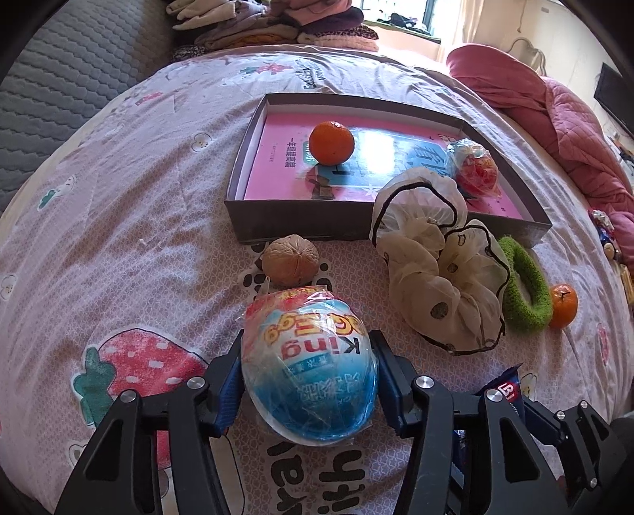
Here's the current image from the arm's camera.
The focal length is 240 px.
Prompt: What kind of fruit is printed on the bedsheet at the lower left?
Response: A strawberry

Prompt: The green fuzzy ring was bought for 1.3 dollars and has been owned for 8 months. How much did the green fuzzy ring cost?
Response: 1.3 dollars

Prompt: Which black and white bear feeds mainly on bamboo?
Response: The giant panda

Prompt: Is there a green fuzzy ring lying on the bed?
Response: Yes, there is.

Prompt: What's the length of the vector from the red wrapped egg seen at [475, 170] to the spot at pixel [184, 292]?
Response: 0.255 m

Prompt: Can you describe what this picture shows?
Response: A black gripper is at a plastic-wrapped egg-shaped package on a patterned bedsheet, with a walnut, a white scrunchie, a green fuzzy ring, small orange fruits and a shallow box nearby.

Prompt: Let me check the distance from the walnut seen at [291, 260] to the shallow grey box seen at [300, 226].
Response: 0.036 m

